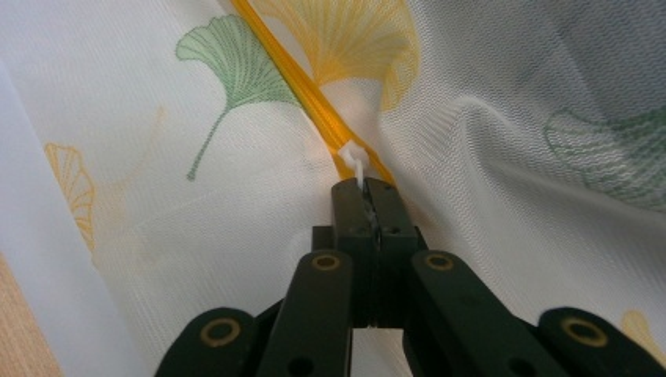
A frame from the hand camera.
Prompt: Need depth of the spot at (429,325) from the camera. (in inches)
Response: approx. 2.4 inches

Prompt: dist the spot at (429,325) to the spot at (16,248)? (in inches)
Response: approx. 5.3 inches

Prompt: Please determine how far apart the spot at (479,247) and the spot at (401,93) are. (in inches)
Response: approx. 2.4 inches

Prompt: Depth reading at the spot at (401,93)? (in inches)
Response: approx. 4.9 inches

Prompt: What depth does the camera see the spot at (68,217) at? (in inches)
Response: approx. 4.6 inches

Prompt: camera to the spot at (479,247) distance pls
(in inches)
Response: approx. 4.5 inches

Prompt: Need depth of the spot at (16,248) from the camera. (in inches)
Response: approx. 4.5 inches

